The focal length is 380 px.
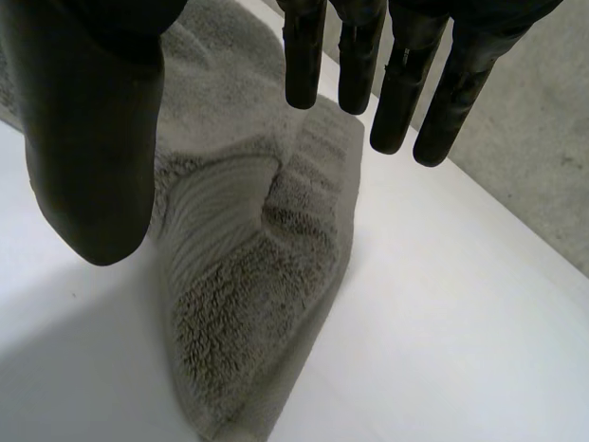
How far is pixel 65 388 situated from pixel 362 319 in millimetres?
148

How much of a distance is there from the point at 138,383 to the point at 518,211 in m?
0.627

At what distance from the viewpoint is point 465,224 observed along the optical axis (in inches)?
16.69

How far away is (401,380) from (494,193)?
505 mm

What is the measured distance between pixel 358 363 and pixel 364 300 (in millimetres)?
45

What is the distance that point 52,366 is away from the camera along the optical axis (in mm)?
124

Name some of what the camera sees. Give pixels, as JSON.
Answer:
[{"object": "towel", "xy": [256, 271]}]

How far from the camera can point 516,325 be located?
31.4 centimetres

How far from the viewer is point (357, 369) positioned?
188 millimetres

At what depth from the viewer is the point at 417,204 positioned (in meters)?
0.387

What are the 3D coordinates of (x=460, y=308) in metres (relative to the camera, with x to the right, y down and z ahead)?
(0.125, 0.066, 0.280)

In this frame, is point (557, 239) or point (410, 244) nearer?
point (410, 244)

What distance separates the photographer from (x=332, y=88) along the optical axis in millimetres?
563

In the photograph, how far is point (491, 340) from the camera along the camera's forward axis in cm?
27.4

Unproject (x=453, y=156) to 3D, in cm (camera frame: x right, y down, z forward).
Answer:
(26.5, -10.6, 62.1)

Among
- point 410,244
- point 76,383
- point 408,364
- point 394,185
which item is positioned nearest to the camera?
point 76,383

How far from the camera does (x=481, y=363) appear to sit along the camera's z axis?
247 mm

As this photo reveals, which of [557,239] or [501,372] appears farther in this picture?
[557,239]
